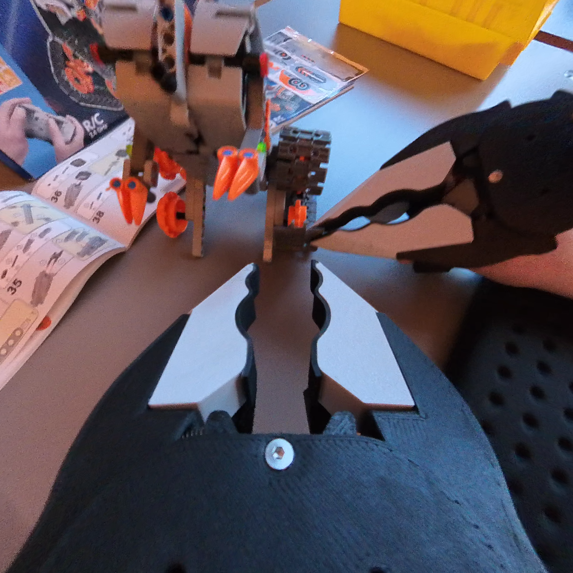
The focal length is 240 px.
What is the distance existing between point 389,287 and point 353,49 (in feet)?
1.361

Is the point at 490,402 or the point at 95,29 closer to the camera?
the point at 490,402

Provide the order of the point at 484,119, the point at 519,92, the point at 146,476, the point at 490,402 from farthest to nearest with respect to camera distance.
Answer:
the point at 519,92 → the point at 490,402 → the point at 484,119 → the point at 146,476

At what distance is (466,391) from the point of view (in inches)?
6.78

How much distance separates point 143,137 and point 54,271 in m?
0.140

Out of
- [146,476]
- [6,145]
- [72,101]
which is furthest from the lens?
[72,101]

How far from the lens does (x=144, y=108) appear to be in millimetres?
112

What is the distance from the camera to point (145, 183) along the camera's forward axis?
0.132 metres

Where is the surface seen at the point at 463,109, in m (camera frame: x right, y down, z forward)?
(0.248, -0.248, 0.336)

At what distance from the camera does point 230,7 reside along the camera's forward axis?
100 mm

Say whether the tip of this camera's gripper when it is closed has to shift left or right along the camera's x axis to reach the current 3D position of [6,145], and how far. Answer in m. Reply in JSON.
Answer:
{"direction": "left", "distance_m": 0.258}

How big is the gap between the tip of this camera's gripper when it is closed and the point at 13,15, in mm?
291

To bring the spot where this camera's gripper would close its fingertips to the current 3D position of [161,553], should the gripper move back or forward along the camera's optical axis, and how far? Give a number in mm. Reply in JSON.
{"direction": "back", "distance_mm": 114}

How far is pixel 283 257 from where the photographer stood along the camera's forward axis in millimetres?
230

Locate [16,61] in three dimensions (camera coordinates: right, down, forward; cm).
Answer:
(-22.5, -18.7, 20.0)

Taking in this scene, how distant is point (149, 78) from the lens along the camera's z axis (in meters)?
0.105

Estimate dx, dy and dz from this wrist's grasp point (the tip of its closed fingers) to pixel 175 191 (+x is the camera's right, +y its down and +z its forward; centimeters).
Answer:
(-11.5, -8.5, 9.7)

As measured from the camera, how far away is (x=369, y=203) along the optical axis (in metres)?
0.163

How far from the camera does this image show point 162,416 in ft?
0.200

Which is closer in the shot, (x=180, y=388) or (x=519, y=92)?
(x=180, y=388)

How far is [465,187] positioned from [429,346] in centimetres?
12.4

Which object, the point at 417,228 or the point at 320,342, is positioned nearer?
the point at 320,342

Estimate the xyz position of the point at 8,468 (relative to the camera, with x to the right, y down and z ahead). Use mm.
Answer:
(-182, 119, 157)

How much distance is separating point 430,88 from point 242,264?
1.287 ft

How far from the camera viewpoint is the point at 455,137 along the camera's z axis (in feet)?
0.475

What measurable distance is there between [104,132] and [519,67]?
0.623 metres

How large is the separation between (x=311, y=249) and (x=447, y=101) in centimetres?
32.7
